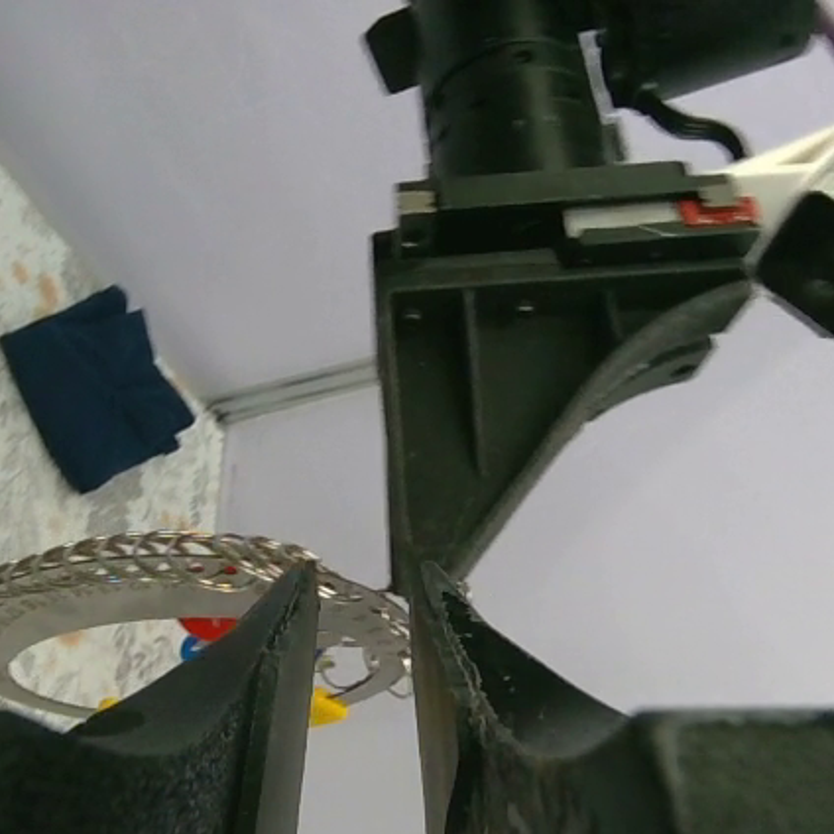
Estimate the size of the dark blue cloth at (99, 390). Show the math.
Physical size ≈ 16.3 cm
Edges: (62, 312), (135, 465)
Apparent size = √((135 − 62)² + (465 − 312)²) = 170 px
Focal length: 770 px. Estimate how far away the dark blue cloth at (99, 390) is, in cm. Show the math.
Depth = focal length × physical size ÷ apparent size = 770 × 16.3 ÷ 170 = 73.8 cm
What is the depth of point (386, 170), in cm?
81.4
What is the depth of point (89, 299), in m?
0.791
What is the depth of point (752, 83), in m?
0.744
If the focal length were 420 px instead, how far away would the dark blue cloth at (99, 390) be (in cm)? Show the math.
Depth = focal length × physical size ÷ apparent size = 420 × 16.3 ÷ 170 = 40.3 cm
